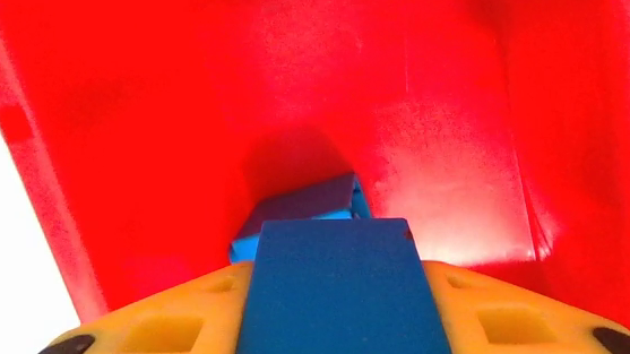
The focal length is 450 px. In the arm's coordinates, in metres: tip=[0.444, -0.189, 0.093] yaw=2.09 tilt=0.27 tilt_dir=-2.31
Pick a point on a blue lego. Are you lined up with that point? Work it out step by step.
Blue lego: pixel (342, 318)
Going straight down, the gripper lands at: (354, 195)
Offset right in the picture: about 0.002 m
Offset up in the picture: about 0.008 m, after correcting for the viewing angle (in raw pixels, the point is below the landing spot)
Picture right, in the arm's axes = (cos(yaw), sin(yaw)) = (cos(2.09), sin(2.09)) = (-0.496, 0.868)
Picture up, in the arm's axes = (-sin(yaw), cos(yaw)) = (-0.868, -0.496)
Move = offset right * picture right + offset up * picture up = 0.002 * (-0.496, 0.868) + 0.008 * (-0.868, -0.496) = (-0.008, -0.002) m
Target = tip + move = (0.444, -0.189) + (-0.008, -0.002) = (0.436, -0.191) m
Length of the move = sqrt((-0.008)^2 + (-0.002)^2) = 0.008 m
Lined up (within 0.02 m)? 0.008 < 0.02, so yes
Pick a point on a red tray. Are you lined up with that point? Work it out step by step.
Red tray: pixel (214, 31)
Going straight down, the gripper lands at: (354, 195)
Offset right in the picture: about -0.048 m
Offset up in the picture: about 0.053 m
Picture right, in the arm's axes = (cos(yaw), sin(yaw)) = (cos(2.09), sin(2.09)) = (-0.496, 0.868)
Picture up, in the arm's axes = (-sin(yaw), cos(yaw)) = (-0.868, -0.496)
Move = offset right * picture right + offset up * picture up = -0.048 * (-0.496, 0.868) + 0.053 * (-0.868, -0.496) = (-0.022, -0.068) m
Target = tip + move = (0.444, -0.189) + (-0.022, -0.068) = (0.422, -0.257) m
Length of the move = sqrt((-0.022)^2 + (-0.068)^2) = 0.071 m
Lined up (within 0.02 m)? 0.071 >= 0.02, so no
